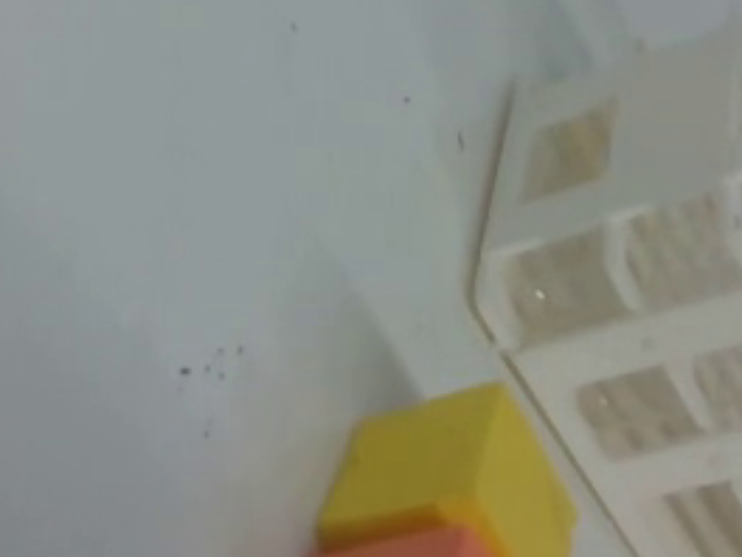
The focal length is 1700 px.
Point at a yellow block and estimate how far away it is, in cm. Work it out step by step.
Position in the image: (448, 496)
Edges: (350, 445), (574, 519)
Span in pixels = √((574 − 350)² + (519 − 445)²) = 236 px
Real span ≈ 4.6 cm
Distance from the camera = focal length × real span / span in pixels = 1700 × 4.6 / 236 = 33.1 cm
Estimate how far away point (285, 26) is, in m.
0.386
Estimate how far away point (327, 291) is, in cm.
35.4
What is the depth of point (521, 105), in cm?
49.1
